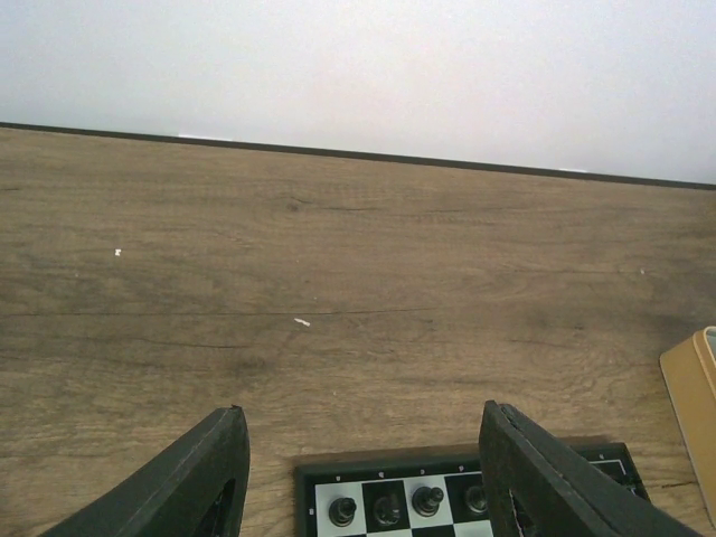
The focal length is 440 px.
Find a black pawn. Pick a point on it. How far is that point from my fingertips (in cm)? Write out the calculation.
Where the fingertips would meet: at (365, 432), depth ≈ 9.5 cm
Black pawn: at (426, 498), depth ≈ 30.8 cm
Ahead = object depth - fingertip depth = 30.8 - 9.5 = 21.3 cm
Right of the fingertips ≈ 4.5 cm
Down from the fingertips ≈ 12.5 cm
Total distance = sqrt(ahead^2 + right^2 + down^2) = sqrt(21.3^2 + 4.5^2 + 12.5^2) = 25.1 cm
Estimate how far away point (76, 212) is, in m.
0.419
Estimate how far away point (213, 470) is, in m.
0.075
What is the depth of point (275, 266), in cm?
42.9
